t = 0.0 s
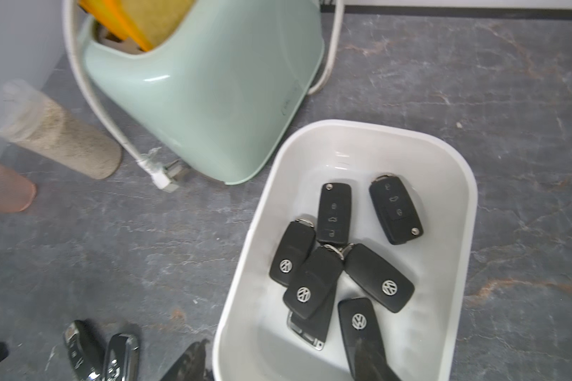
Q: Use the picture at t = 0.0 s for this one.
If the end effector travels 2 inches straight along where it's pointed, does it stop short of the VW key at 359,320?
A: Yes.
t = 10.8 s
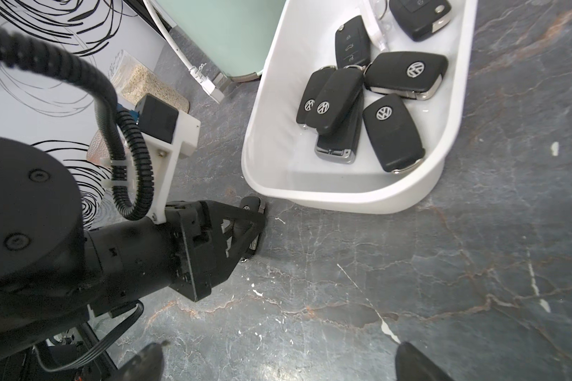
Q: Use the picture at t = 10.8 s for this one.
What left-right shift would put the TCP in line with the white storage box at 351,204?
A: The left-right offset of the white storage box at 351,204 with respect to the end effector is 1.8 inches to the right.
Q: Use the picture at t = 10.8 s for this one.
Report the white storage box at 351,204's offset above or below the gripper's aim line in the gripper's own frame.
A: The gripper's vertical error to the white storage box at 351,204, expressed in its own frame, is 1.0 inches up.
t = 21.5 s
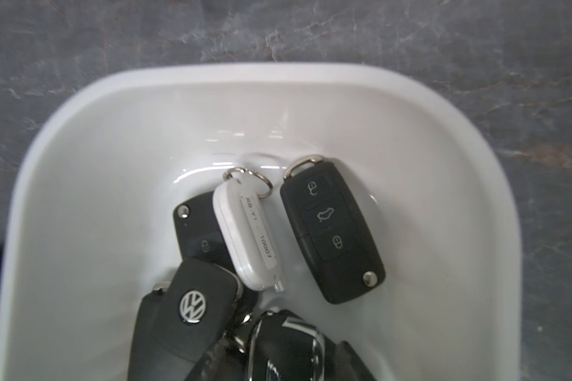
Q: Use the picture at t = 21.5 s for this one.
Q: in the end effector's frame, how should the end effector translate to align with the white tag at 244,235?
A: The planar move that aligns the end effector with the white tag at 244,235 is 0.7 inches to the left and 1.2 inches up.
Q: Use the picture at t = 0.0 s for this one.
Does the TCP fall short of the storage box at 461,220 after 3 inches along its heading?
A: Yes.
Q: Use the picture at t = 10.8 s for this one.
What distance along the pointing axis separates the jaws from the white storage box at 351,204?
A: In the gripper's forward direction, the gap from the tips to the white storage box at 351,204 measures 2.9 inches.
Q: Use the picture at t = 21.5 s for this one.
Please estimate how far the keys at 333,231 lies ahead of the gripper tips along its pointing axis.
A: Along where the gripper points, the separation between its tips and the keys at 333,231 is 1.4 inches.
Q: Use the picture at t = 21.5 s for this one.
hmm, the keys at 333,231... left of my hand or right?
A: Relative to my fingers, the keys at 333,231 are on my right.
